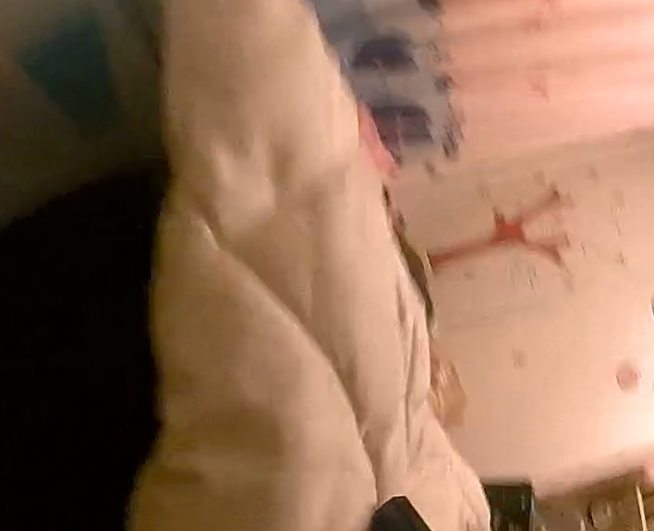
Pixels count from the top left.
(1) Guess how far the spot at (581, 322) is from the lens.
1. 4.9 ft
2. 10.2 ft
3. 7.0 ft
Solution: 3. 7.0 ft
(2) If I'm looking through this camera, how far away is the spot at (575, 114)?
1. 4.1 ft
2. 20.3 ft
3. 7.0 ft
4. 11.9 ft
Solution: 3. 7.0 ft
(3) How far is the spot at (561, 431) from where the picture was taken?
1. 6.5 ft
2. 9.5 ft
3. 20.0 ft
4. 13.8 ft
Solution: 1. 6.5 ft
